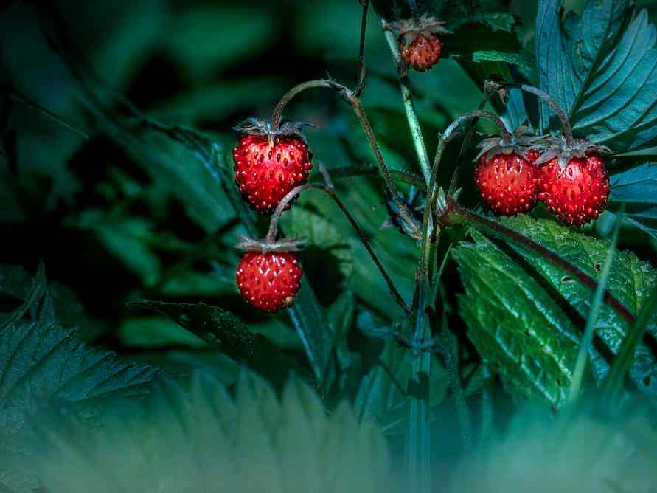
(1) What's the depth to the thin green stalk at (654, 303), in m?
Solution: Looks like 0.145 m.
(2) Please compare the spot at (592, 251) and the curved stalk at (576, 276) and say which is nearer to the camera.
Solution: The curved stalk at (576, 276) sits closer.
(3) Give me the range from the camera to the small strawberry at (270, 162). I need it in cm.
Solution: Its depth is about 18.3 cm.
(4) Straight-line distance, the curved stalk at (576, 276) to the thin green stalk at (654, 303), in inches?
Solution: roughly 0.6 in
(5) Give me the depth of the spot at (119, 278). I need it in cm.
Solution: I'd estimate 24.4 cm.
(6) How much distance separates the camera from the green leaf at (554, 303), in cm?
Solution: Maybe 18.0 cm.
